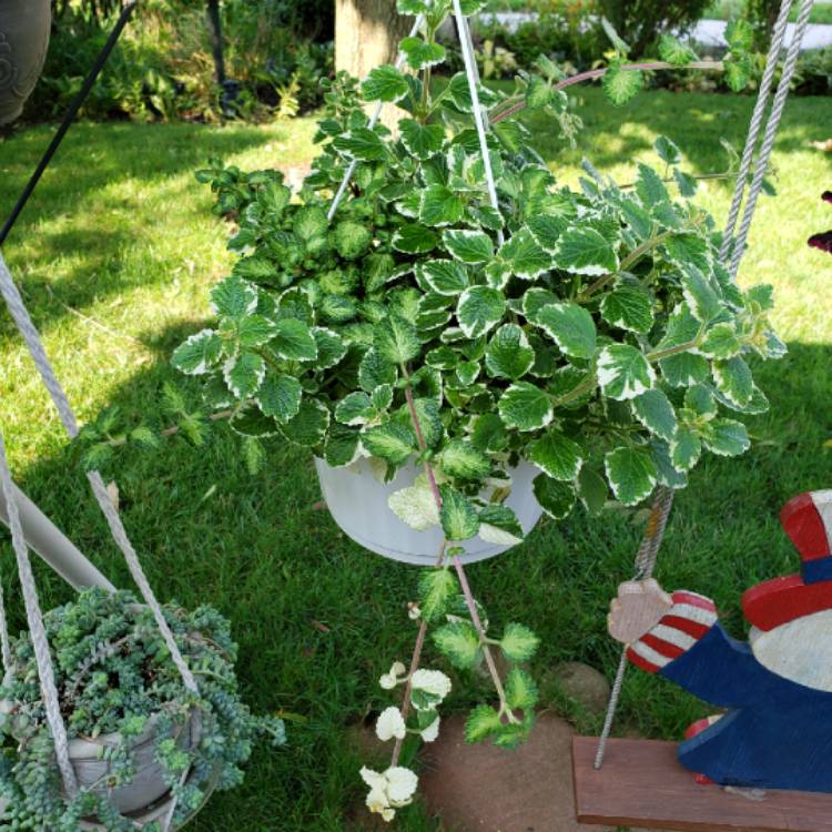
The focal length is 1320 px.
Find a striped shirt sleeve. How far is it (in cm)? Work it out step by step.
Position in the image: (675, 632)
Endpoints: (637, 665), (711, 600)
Size in the image = sqrt((711 - 637)^2 + (665 - 600)^2) = 98 px
Real size: about 10.4 cm
Distance = focal length * real size / size in the image = 1320 * 10.4 / 98 = 140.1 cm
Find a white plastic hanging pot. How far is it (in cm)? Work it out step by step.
Position in the image: (395, 534)
Endpoints: (326, 503), (537, 520)
Size in the image = sqrt((537 - 326)^2 + (520 - 503)^2) = 212 px
Real size: about 21.9 cm
Distance = focal length * real size / size in the image = 1320 * 21.9 / 212 = 136.4 cm
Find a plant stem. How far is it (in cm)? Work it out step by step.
Position in the image: (455, 557)
Endpoints: (405, 367), (511, 717)
Size in the image = sqrt((511 - 405)^2 + (717 - 367)^2) = 366 px
Real size: about 32.8 cm
Distance = focal length * real size / size in the image = 1320 * 32.8 / 366 = 118.3 cm
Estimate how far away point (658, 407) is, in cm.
116.1
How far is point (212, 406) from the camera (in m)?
1.288
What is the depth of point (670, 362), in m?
1.175
